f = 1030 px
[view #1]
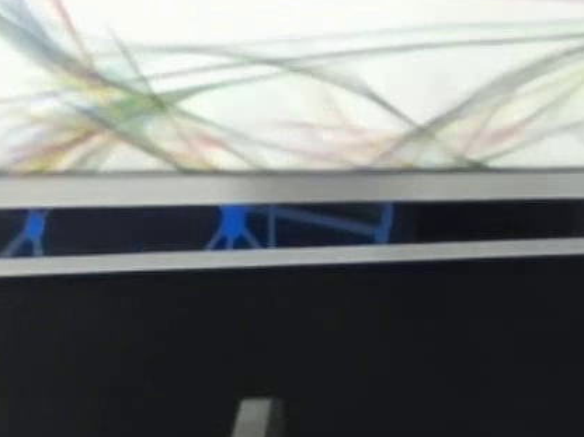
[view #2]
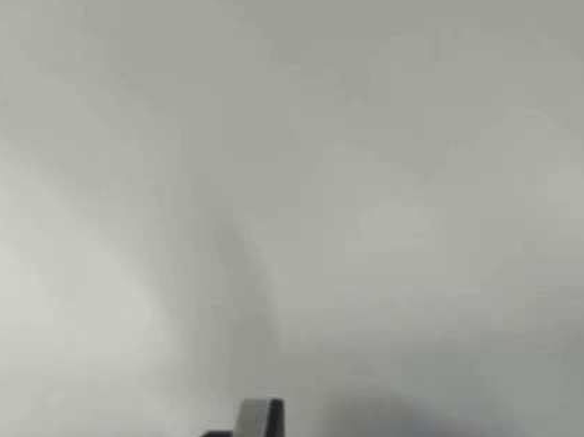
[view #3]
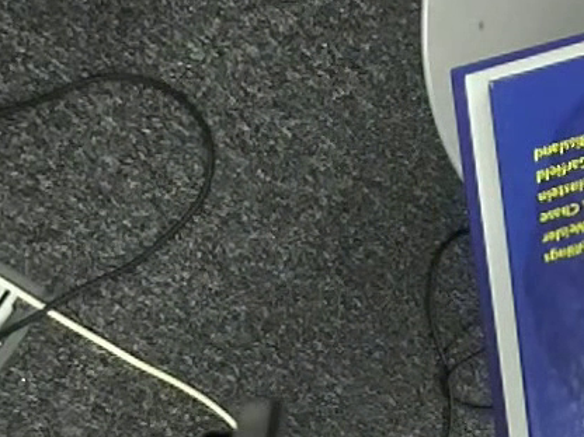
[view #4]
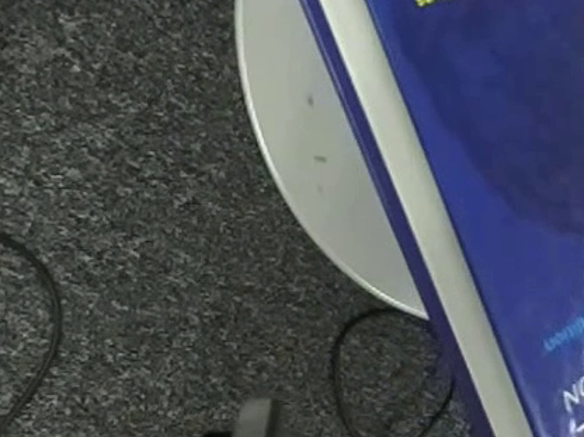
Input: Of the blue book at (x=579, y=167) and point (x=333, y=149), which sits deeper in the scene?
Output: point (x=333, y=149)
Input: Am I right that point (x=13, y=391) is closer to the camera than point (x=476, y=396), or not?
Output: nope
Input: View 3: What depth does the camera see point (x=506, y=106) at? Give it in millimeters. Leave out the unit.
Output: 352
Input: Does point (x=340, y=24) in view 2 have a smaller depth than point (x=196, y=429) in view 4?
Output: yep
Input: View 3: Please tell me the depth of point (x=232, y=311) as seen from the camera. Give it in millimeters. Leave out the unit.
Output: 1120
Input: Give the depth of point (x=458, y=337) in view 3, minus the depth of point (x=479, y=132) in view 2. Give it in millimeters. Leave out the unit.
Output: 1007
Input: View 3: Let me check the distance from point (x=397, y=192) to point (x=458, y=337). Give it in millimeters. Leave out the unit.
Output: 201
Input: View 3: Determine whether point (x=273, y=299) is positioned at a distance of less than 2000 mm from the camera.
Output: yep
